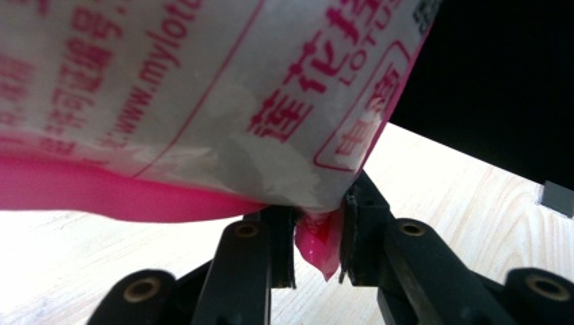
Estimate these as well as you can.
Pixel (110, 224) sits 6.5 in from the camera.
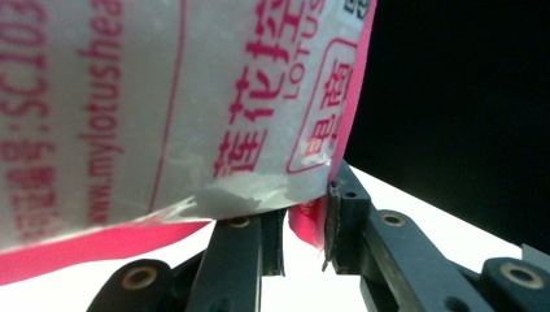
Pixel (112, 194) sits 1.9 in from the camera.
